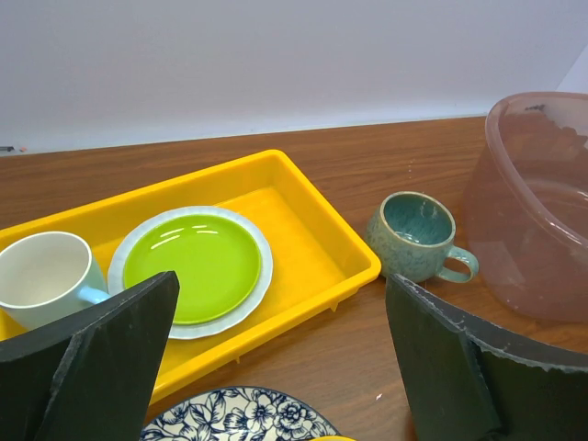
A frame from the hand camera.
The white cup is positioned to the gripper's left.
Straight-line range from the fingertips to the green plate near [213, 256]: 30.6 centimeters.
The lateral offset of the blue-patterned plate near [230, 413] from the gripper fingertips is 5.1 centimeters to the left.
